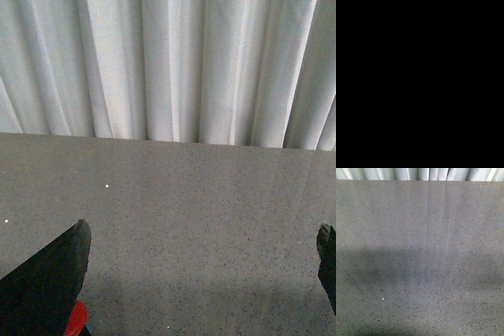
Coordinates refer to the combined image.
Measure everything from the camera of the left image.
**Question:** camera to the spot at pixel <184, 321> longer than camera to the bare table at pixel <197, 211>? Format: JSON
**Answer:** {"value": false}

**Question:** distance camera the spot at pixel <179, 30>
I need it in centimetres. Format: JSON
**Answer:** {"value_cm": 58.3}

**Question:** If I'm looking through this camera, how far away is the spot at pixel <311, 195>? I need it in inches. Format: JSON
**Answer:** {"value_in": 20.5}

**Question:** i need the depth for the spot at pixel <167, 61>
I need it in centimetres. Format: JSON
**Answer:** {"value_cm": 59.3}

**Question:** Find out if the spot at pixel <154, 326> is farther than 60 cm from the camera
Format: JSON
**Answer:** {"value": false}

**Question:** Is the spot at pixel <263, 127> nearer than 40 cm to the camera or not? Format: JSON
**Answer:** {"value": false}

